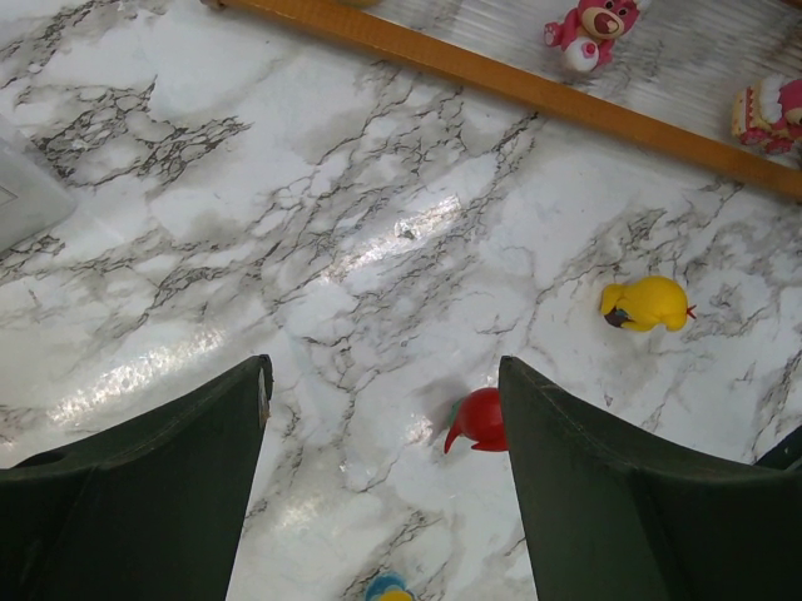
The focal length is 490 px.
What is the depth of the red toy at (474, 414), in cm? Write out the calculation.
Physical span ≈ 3.2 cm
Edges: (474, 392), (476, 449)
Span in the image = sqrt((476 - 474)^2 + (449 - 392)^2) = 57 px
Distance = focal length * physical span / span in the image = 490 * 3.2 / 57 = 27.5 cm
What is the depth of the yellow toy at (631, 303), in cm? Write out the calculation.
Physical span ≈ 5.5 cm
Edges: (602, 303), (687, 303)
Span in the image = 687 - 602 = 85 px
Distance = focal length * physical span / span in the image = 490 * 5.5 / 85 = 31.7 cm
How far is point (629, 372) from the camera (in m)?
0.355
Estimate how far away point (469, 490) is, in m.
0.315
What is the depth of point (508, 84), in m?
0.322
